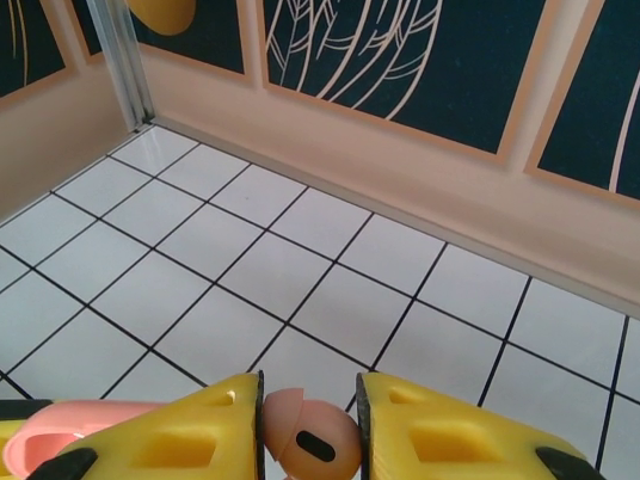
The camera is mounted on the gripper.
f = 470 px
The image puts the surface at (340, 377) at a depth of 18.0 inches.
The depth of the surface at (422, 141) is 21.9 inches.
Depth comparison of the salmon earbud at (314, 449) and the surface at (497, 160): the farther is the surface at (497, 160).
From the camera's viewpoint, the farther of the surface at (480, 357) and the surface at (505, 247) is the surface at (505, 247).
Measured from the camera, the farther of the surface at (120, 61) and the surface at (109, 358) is the surface at (120, 61).
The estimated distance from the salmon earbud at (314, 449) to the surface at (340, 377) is 15.0 inches.
